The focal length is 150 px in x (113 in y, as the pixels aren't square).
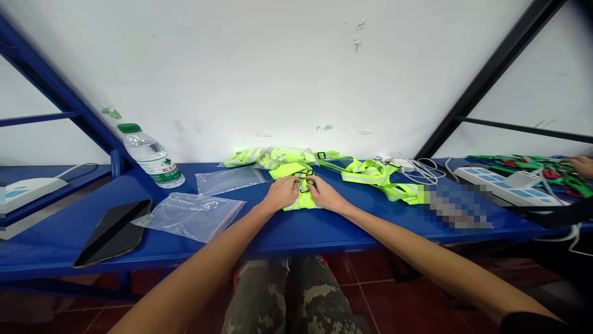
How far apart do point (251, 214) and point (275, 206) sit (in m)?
0.052

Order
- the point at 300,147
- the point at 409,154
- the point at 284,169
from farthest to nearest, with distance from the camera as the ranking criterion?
1. the point at 409,154
2. the point at 300,147
3. the point at 284,169

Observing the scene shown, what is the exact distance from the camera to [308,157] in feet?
1.590

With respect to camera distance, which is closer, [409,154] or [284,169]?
[284,169]

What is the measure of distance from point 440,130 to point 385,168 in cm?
33.6

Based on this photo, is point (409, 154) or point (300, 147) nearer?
point (300, 147)

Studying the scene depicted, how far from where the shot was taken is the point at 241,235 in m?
0.244

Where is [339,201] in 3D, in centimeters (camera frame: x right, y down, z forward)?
(9.6, 9.9, 32.0)

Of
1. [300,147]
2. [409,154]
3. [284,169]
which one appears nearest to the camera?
[284,169]

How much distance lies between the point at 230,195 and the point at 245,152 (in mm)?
190

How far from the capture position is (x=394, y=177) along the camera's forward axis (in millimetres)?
550

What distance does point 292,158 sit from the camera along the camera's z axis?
47.8cm

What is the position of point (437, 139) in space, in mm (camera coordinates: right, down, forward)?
(555, -147, 571)

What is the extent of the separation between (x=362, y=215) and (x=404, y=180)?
364 mm

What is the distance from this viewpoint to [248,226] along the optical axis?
25.7 cm

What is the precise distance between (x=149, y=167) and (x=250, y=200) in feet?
0.875

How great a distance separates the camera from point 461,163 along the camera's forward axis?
66.5 centimetres

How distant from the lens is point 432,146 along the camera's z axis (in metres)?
0.594

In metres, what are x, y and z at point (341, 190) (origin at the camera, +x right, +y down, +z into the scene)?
(0.154, 0.105, 0.497)

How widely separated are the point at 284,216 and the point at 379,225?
0.642 feet

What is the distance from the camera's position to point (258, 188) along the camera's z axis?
0.426 metres

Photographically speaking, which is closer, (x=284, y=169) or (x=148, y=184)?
(x=284, y=169)

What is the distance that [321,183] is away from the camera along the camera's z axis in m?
0.361
